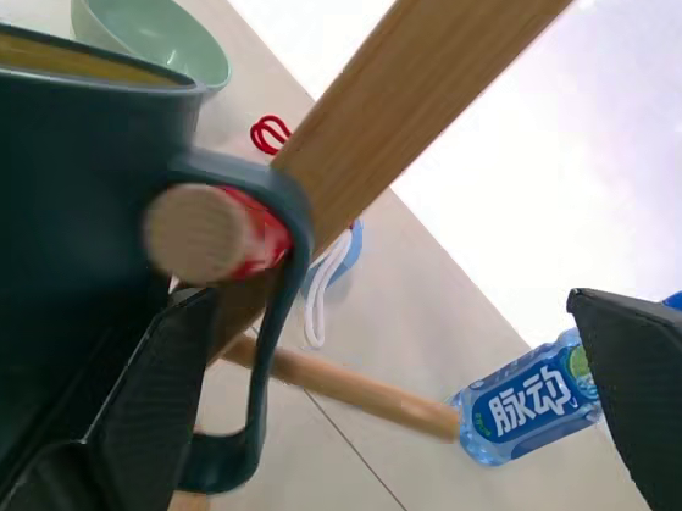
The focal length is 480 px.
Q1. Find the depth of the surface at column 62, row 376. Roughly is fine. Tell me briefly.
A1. Looks like 3 inches.

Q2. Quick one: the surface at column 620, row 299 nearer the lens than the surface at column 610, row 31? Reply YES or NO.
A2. YES

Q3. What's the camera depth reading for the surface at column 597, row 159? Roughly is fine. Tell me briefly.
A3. 25 inches or so.

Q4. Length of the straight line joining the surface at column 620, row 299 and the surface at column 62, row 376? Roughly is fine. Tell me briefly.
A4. 4 inches or so.

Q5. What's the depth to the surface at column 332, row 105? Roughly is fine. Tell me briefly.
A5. Around 4 inches.

